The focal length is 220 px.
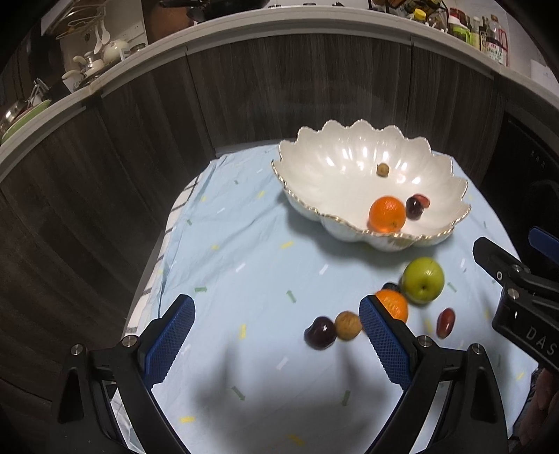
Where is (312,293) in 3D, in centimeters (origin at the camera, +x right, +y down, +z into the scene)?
(3.8, 5.8, 21.8)

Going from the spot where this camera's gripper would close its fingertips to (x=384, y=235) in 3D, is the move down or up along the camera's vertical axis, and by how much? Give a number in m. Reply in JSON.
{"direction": "up", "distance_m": 0.037}

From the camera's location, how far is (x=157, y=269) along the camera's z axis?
0.26 metres

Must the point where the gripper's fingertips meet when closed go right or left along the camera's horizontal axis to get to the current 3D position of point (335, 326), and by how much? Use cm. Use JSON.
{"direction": "right", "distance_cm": 5.4}

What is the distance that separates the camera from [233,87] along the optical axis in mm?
456

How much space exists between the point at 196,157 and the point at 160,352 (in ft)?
2.21

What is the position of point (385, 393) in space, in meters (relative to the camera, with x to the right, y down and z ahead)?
(0.096, 0.139, 0.135)

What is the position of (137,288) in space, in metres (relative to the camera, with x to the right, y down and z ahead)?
(-0.561, 0.204, 0.716)

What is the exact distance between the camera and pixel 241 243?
26.7 cm

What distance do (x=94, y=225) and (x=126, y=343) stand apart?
2.303 feet

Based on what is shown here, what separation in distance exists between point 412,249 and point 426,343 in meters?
0.21

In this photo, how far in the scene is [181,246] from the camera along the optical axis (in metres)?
0.27

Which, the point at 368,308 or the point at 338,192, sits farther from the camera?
the point at 338,192

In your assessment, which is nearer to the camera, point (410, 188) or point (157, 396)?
point (157, 396)

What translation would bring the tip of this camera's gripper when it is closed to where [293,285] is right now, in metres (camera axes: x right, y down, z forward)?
(0.019, 0.017, 0.096)

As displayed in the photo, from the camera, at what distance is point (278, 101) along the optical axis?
1.601 feet

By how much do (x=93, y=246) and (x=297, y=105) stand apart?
749 mm

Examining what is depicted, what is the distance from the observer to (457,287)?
0.605 ft

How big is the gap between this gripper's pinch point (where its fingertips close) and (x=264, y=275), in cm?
10.8

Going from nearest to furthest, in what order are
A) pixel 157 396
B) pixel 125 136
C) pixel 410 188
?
pixel 157 396
pixel 410 188
pixel 125 136

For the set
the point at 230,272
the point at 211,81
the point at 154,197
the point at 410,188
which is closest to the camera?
the point at 230,272

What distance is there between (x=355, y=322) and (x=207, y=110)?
607mm

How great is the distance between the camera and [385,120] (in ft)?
1.62

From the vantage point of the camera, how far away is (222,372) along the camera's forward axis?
0.553ft

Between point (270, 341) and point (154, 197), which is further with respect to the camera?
point (154, 197)

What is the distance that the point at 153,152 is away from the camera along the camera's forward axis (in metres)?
0.60

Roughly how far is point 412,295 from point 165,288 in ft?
0.91
